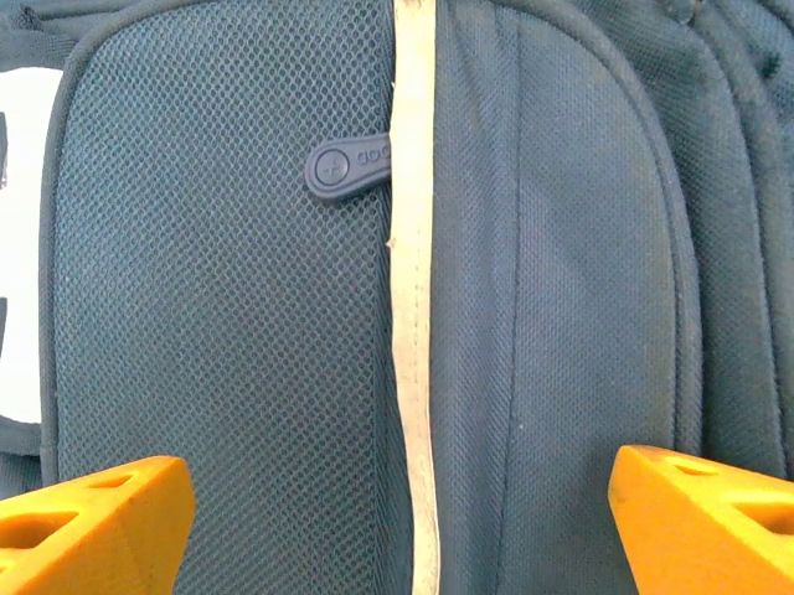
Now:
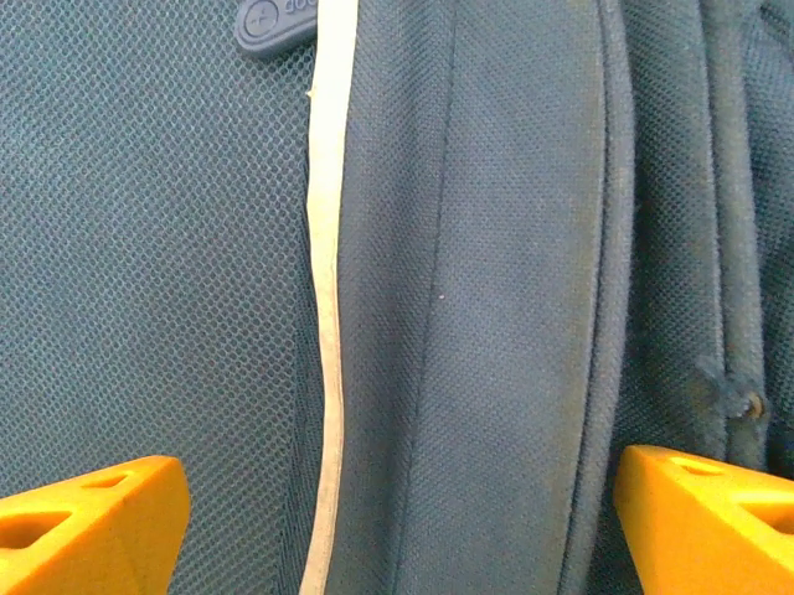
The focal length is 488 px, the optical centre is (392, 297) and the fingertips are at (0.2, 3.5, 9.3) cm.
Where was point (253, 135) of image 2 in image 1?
[323, 269]
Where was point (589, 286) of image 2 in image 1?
[667, 423]
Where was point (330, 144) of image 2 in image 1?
[411, 289]
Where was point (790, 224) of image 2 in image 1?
out of view
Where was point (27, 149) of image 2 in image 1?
[97, 279]
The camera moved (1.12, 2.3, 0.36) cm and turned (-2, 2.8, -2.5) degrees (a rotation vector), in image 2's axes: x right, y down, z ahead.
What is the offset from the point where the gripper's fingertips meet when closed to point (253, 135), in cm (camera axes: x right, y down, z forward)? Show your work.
Match in image 1: (323, 269)
Lens distortion: small
Without the rotation = (323, 269) rotated by (2, -2.8, 2.5) degrees = (300, 248)
Disparity in y = 248 - 135 = 113 px
Pixels from centre = 248 - 297 = -49 px
Depth = (focal length · move down - pixels from centre · move ahead) / disparity = (488 · 2.3 - (-49) · 0.36) / 113 = (1122.4 - (-17.64)) / 113 = 1140.04 / 113 = 10.1 cm
Right of the camera = (x - centre x) · depth / focal length = (253 - 392) · 10.1 / 488 = -2.9 cm
Down from the camera = (y - centre y) · depth / focal length = (135 - 297) · 10.1 / 488 = -3.4 cm
Offset = (right, down, depth) - fingertips = (-2.9, -3.4, 10.1) - (0.2, 3.5, 9.3) = (-3.1, -6.9, 0.8) cm
Between the fingers? no
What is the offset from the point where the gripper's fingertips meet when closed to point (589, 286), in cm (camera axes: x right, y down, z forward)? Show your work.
Match in image 1: (667, 423)
Lens distortion: small
Without the rotation = (667, 423) rotated by (2, -2.8, 2.5) degrees = (629, 413)
Disparity in y = 413 - 286 = 127 px
Pixels from centre = 413 - 297 = 116 px
Depth = (focal length · move down - pixels from centre · move ahead) / disparity = (488 · 2.3 - 116 · 0.36) / 127 = (1122.4 - 41.76) / 127 = 1080.64 / 127 = 8.5 cm
Right of the camera = (x - centre x) · depth / focal length = (589 - 392) · 8.5 / 488 = 3.4 cm
Down from the camera = (y - centre y) · depth / focal length = (286 - 297) · 8.5 / 488 = -0.2 cm
Offset = (right, down, depth) - fingertips = (3.4, -0.2, 8.5) - (0.2, 3.5, 9.3) = (3.2, -3.7, -0.8) cm
Between the fingers? no
